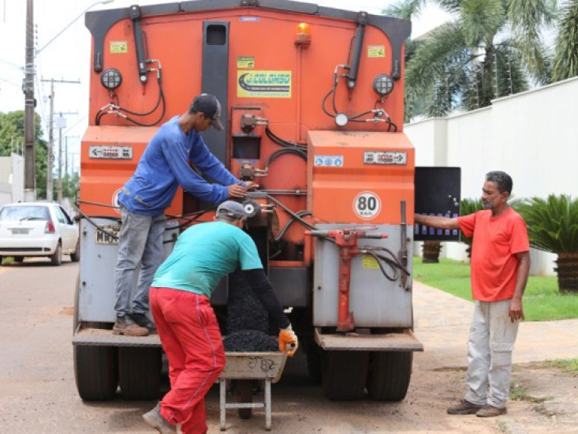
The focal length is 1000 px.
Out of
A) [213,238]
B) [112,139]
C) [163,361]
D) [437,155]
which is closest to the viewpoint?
[213,238]

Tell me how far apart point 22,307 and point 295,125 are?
28.3 feet

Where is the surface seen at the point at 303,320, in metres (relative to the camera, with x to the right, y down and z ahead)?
(0.13, 0.87, 8.41)

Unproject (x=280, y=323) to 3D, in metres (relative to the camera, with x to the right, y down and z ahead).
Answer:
(-0.06, 0.69, 6.54)

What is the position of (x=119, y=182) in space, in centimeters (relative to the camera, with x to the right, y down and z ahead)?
(-126, -26, 746)

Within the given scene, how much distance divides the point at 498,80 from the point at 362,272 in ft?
77.7

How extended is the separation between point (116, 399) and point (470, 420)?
2815 mm

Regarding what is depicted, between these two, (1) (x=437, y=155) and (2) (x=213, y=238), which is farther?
(1) (x=437, y=155)

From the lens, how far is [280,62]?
804cm

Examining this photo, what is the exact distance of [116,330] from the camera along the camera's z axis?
23.8ft

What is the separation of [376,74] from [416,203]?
1119 mm

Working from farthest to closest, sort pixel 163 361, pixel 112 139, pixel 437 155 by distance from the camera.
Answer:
pixel 437 155 > pixel 163 361 > pixel 112 139

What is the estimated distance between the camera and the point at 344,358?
308 inches

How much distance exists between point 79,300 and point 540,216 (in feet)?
32.6

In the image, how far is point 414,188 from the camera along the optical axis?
7689 mm

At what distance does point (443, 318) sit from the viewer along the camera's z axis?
13954 millimetres

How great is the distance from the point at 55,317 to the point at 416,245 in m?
16.9

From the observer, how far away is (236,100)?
7.99 m

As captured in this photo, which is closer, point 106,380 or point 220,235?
point 220,235

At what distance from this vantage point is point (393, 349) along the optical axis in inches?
276

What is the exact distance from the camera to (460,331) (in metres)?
12.7

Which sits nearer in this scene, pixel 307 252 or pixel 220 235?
pixel 220 235

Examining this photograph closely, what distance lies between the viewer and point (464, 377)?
9381mm
